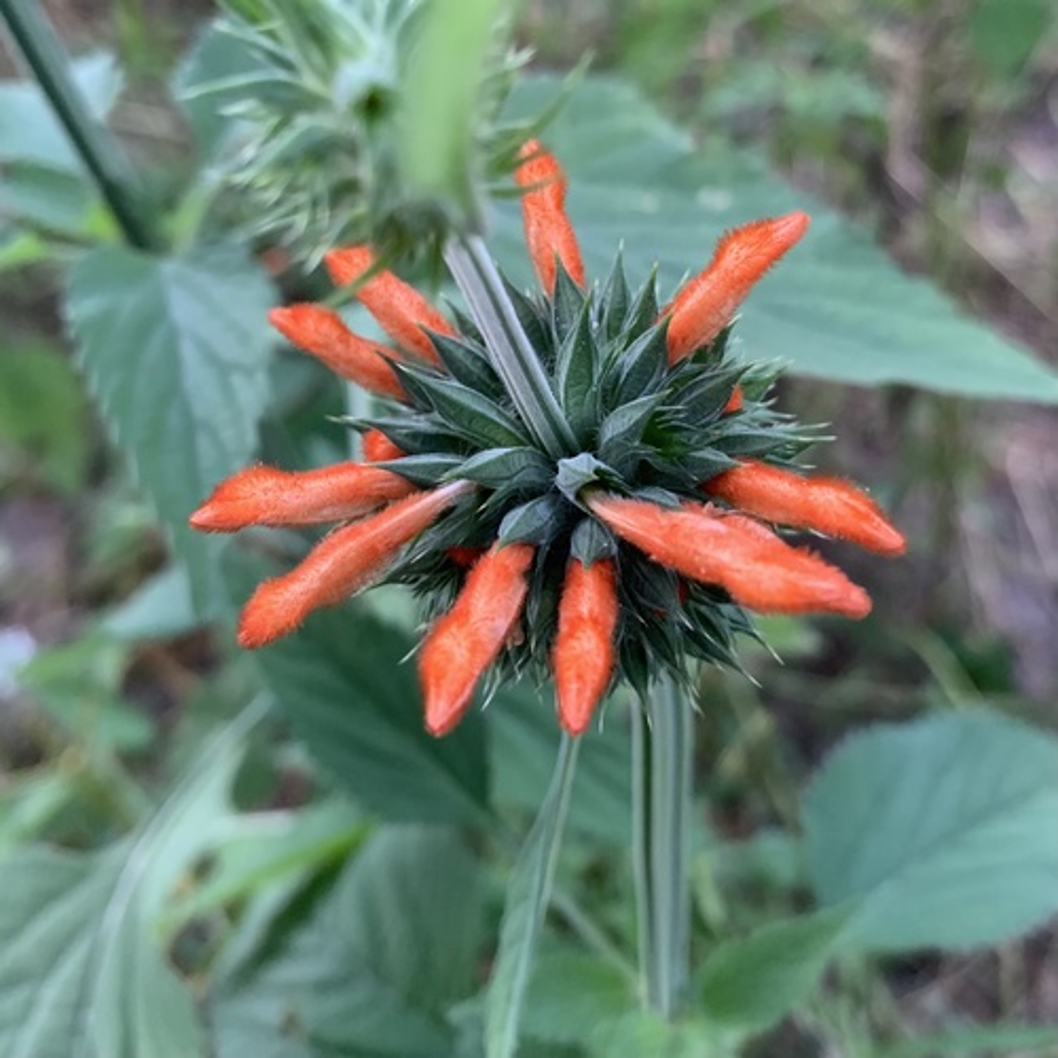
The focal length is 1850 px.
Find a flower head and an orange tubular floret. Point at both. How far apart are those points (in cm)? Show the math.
Flower head: at (572, 511), depth: about 14.2 cm
Orange tubular floret: at (735, 557), depth: about 13.1 cm
Difference across the image: about 1.2 cm
Depth difference = 14.2 - 13.1 = 1.1 cm
Straight-line distance = sqrt(difference across the image^2 + depth difference^2) = sqrt(1.2^2 + 1.1^2) = 1.6 cm
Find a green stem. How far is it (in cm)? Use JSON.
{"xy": [663, 845], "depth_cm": 16.0}
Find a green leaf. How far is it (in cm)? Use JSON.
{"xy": [174, 377], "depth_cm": 20.0}
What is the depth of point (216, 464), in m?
0.194
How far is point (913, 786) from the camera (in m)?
0.243
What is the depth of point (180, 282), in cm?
21.1
